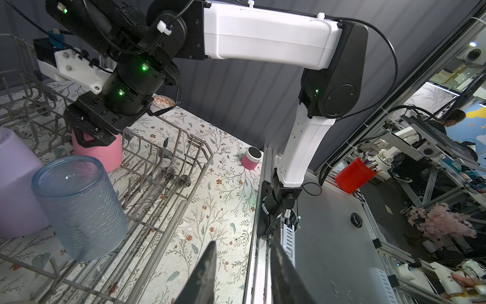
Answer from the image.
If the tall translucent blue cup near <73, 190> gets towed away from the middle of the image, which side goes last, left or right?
right
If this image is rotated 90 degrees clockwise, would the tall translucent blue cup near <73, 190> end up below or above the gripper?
above
